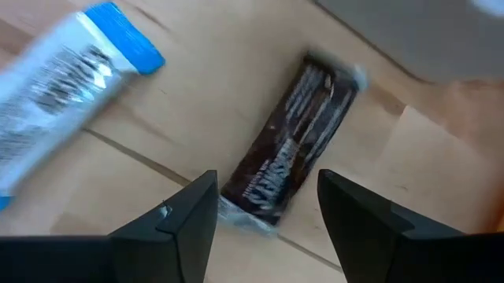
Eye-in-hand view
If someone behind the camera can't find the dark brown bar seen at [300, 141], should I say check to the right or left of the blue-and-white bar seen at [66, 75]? Right.
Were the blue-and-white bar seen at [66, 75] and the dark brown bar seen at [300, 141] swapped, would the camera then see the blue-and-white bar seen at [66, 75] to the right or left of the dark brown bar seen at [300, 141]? Right.
